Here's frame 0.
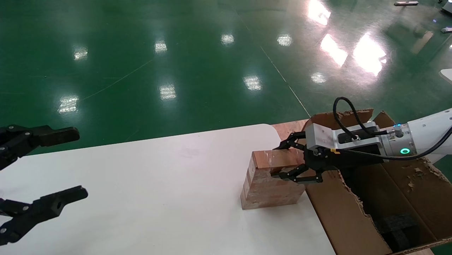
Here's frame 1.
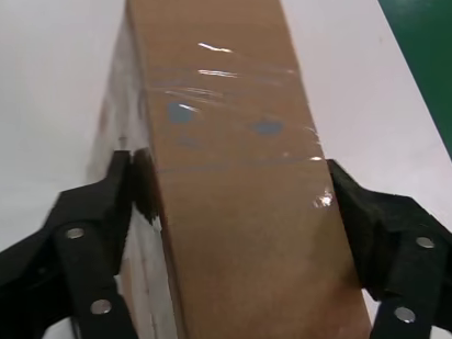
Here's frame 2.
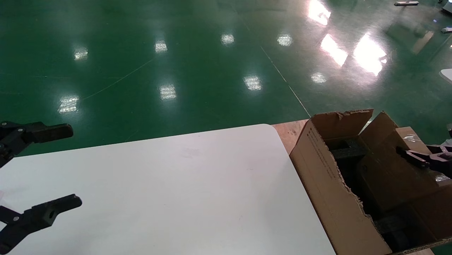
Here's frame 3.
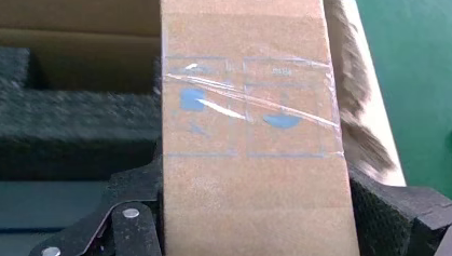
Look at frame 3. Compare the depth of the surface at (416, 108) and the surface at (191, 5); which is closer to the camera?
The surface at (191, 5).

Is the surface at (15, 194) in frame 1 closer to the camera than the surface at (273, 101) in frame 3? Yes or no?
No.

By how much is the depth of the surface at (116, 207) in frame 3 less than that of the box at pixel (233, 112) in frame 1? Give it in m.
0.024 m.

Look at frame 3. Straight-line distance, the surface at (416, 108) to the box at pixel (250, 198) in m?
1.468 m.

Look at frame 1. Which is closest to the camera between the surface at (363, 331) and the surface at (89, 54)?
The surface at (363, 331).

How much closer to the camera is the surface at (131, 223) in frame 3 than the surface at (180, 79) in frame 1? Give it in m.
0.030 m.

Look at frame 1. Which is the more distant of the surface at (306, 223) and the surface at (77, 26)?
The surface at (77, 26).

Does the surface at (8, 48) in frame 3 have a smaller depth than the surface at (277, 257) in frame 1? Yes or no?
No.

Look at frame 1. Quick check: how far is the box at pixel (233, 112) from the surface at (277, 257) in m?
0.043 m.

